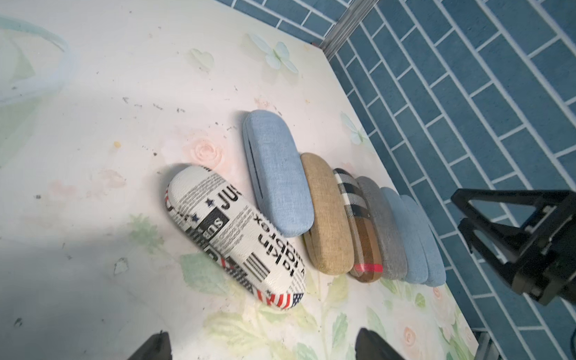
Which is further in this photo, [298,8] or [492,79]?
[298,8]

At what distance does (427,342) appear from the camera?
0.37m

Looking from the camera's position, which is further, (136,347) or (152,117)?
(152,117)

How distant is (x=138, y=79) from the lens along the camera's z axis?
0.25 meters

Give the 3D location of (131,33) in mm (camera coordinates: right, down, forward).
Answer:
(-186, -161, 273)

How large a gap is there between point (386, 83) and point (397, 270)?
0.45 meters

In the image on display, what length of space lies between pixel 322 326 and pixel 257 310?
8.7 centimetres

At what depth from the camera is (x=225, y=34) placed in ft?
1.31

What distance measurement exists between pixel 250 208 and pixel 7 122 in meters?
0.20

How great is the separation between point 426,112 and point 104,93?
596 mm

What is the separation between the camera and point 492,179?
0.50 meters

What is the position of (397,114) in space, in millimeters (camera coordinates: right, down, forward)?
(256, -141, 609)

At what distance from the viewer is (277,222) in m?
0.25

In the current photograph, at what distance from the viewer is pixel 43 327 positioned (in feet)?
0.40

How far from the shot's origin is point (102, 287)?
14.8 cm

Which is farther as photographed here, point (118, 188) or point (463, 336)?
point (463, 336)

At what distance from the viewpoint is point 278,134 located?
293 mm
